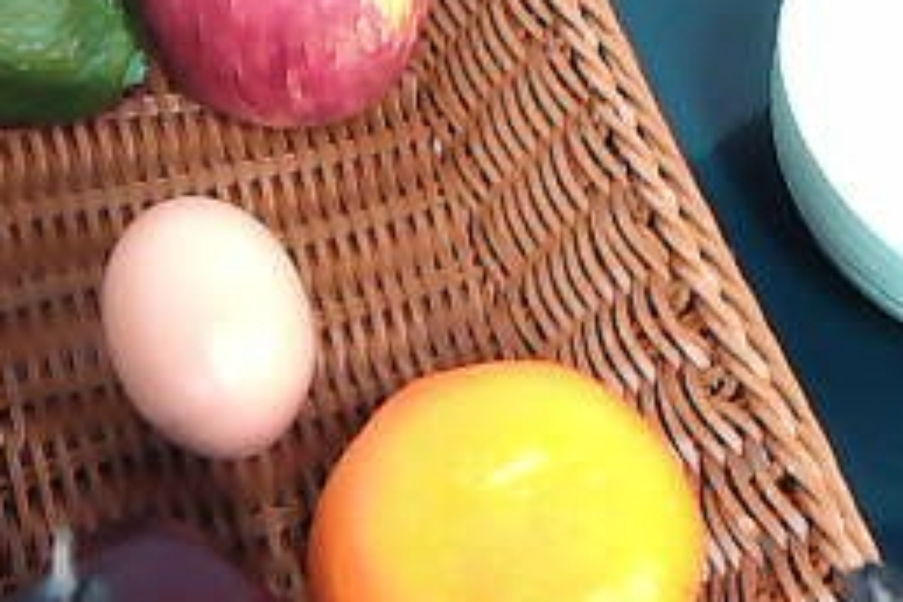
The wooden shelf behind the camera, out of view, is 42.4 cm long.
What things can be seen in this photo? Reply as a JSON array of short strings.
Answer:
["light pink egg-shaped object", "orange round fruit", "red fruit, partly in view", "green item, partly in view", "dark purple item, partly in view", "brown woven wicker surface", "white round object, partly in view", "dark blue surface"]
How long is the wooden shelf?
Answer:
42.4 cm
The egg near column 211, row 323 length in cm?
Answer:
close to 6.0 cm
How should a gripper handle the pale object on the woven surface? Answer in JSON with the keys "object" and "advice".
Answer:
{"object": "pale egg-shaped object", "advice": "Close slowly around its sides with light force, as it may be fragile, and lift it gently so it doesn't roll or crack."}
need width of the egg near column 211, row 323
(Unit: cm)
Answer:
Best guess: 4.2 cm.
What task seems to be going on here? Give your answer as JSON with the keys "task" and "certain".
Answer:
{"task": "possibly picking up or sorting food-like items on a wicker tray", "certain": false}
